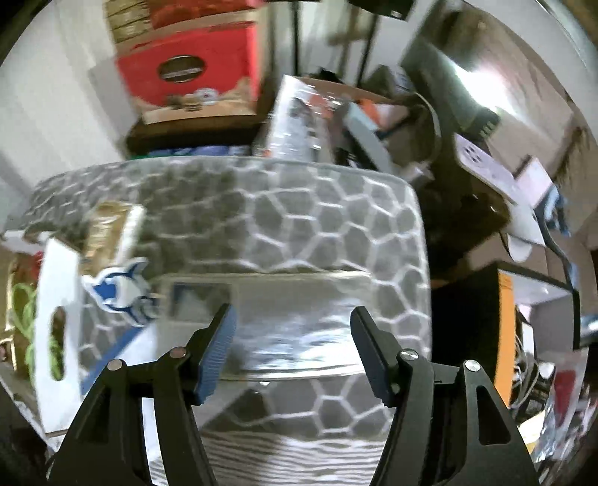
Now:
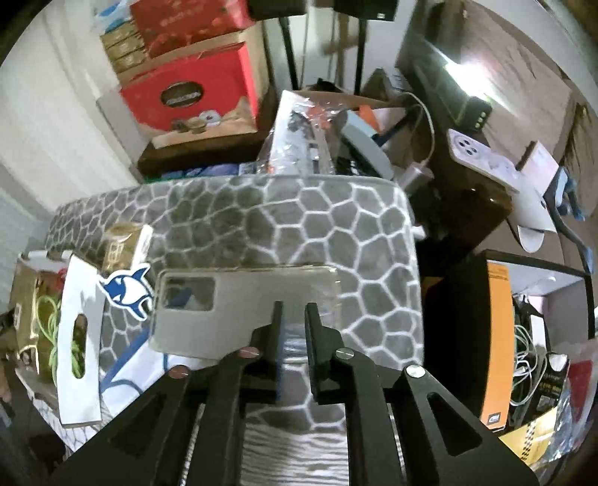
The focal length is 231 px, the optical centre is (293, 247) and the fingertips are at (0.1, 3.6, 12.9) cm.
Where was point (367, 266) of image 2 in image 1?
[380, 266]
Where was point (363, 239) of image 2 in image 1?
[377, 238]
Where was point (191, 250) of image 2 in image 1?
[188, 237]
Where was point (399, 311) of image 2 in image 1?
[410, 314]
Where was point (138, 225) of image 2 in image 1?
[128, 205]
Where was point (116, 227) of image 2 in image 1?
[101, 206]
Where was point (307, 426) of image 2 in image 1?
[315, 432]
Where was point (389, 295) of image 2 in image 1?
[401, 297]
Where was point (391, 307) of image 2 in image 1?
[403, 310]
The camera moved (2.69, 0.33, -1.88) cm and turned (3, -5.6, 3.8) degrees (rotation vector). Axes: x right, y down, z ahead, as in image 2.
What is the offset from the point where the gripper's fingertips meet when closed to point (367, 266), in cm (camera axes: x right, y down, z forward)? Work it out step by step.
In image 1: (380, 266)
Lens distortion: small
With the camera's turn undone = (380, 266) rotated by (-3, 5.6, -3.8) degrees = (409, 272)
Parallax in x = 409 - 367 = 42 px
Pixels from centre = 409 - 293 = 116 px
Depth = (focal length × move right - pixels from centre × move ahead) / parallax = (231 × 2.69 - 116 × (-1.88)) / 42 = (621.39 - (-218.08)) / 42 = 839.47 / 42 = 20.0 cm
Right of the camera ≈ 6.7 cm
Down from the camera ≈ 1.7 cm
Offset = (right, down, depth) - fingertips = (6.7, 1.7, 20.0) - (0.1, 3.6, 12.9) = (6.6, -1.9, 7.1) cm
Would the fingertips close on that exact spot? no
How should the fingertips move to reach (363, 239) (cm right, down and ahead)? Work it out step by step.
In image 1: (377, 238)
Lens distortion: small
With the camera's turn undone = (377, 238) rotated by (-3, 5.6, -3.8) degrees = (403, 243)
Parallax in x = 403 - 363 = 40 px
Pixels from centre = 403 - 293 = 110 px
Depth = (focal length × move right - pixels from centre × move ahead) / parallax = (231 × 2.69 - 110 × (-1.88)) / 40 = (621.39 - (-206.8)) / 40 = 828.19 / 40 = 20.7 cm
Right of the camera ≈ 6.5 cm
Down from the camera ≈ -0.7 cm
Offset = (right, down, depth) - fingertips = (6.5, -0.7, 20.7) - (0.1, 3.6, 12.9) = (6.4, -4.3, 7.8) cm
Would the fingertips close on that exact spot? no
